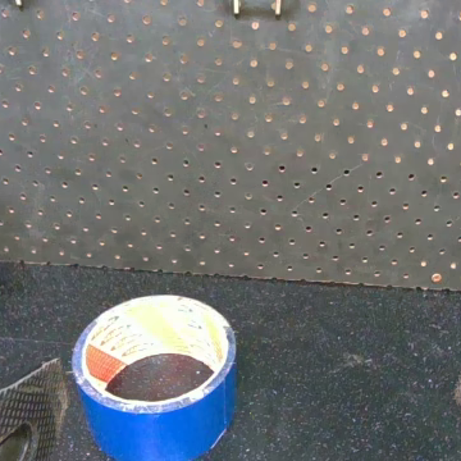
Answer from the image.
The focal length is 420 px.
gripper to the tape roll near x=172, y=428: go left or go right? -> left
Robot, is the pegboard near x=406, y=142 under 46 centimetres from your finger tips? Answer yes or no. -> yes
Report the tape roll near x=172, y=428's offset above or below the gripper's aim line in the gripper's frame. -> 4.5 inches down
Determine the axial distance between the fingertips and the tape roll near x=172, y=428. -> approximately 2.7 inches
